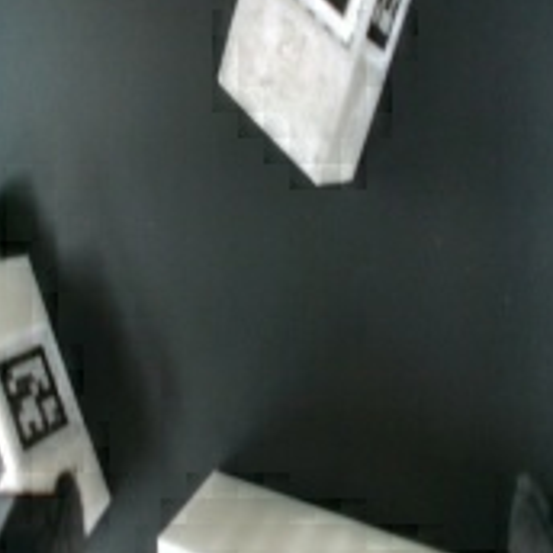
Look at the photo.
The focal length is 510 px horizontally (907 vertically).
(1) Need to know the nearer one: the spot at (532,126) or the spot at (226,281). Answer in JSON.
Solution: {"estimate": "spot at (532,126)"}
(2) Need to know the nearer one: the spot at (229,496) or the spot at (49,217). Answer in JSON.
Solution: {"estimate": "spot at (229,496)"}
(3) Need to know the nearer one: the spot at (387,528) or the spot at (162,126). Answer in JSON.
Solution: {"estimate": "spot at (387,528)"}
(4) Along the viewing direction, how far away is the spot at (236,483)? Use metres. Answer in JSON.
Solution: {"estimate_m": 0.164}
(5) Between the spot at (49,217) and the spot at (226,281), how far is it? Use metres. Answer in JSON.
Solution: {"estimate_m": 0.077}
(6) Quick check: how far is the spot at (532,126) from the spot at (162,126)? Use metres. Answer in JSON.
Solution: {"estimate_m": 0.110}
